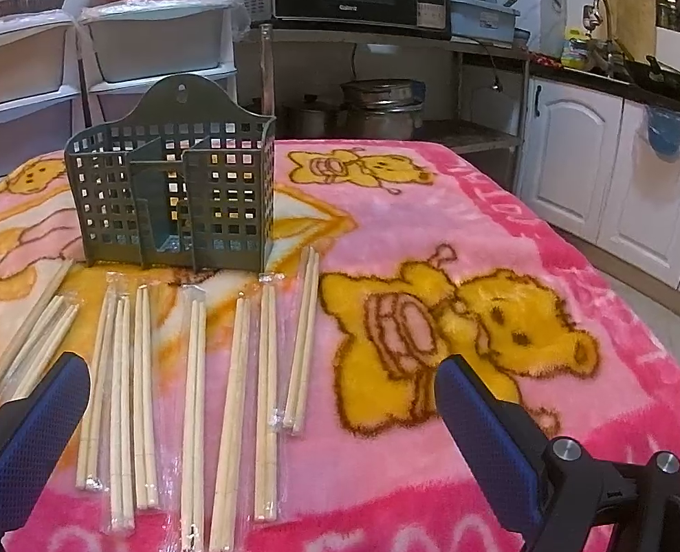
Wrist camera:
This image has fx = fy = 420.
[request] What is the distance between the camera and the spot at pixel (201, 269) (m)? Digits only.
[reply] 0.352
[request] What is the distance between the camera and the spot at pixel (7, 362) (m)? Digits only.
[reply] 0.220
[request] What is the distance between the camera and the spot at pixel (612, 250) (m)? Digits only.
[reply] 1.445
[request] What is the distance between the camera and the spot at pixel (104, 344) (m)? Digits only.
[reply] 0.256
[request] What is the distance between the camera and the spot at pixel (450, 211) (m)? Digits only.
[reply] 0.483
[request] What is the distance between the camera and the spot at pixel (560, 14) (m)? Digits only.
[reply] 1.620
